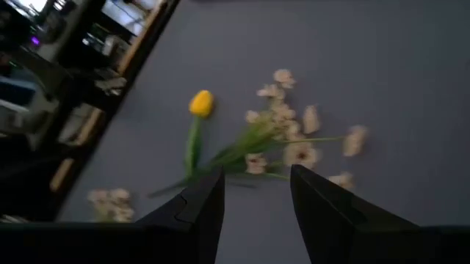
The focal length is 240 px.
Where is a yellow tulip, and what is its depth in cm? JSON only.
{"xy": [201, 104], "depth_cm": 39.1}
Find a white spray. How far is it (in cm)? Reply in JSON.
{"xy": [294, 143], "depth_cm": 27.4}
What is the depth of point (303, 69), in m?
0.319
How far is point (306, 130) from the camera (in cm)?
26.8
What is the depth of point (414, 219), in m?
0.196
